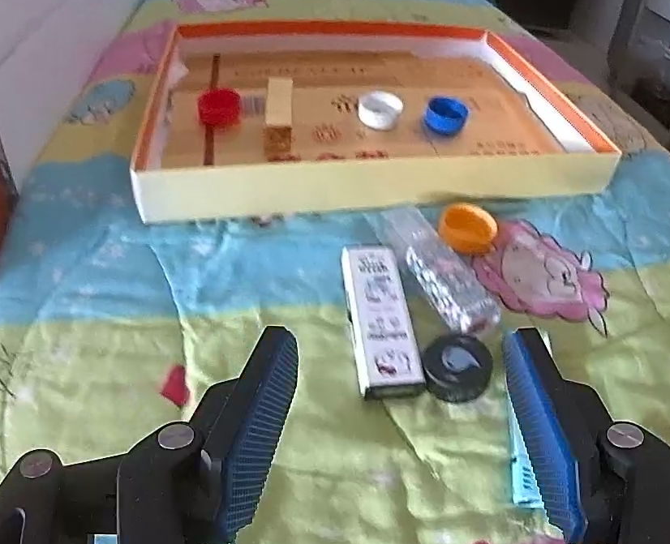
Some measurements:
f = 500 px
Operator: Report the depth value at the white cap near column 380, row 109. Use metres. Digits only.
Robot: 0.332
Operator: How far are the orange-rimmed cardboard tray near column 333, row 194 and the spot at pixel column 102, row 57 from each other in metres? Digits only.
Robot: 0.321
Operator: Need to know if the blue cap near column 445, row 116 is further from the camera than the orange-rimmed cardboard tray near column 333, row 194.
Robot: yes
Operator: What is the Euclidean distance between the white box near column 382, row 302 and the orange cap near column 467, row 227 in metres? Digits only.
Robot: 0.078
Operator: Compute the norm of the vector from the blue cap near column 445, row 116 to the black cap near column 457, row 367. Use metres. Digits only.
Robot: 0.219
